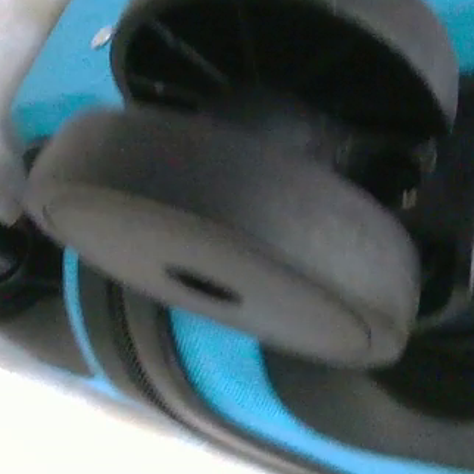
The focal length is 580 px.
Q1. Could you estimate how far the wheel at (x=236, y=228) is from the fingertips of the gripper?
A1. 4.2 cm

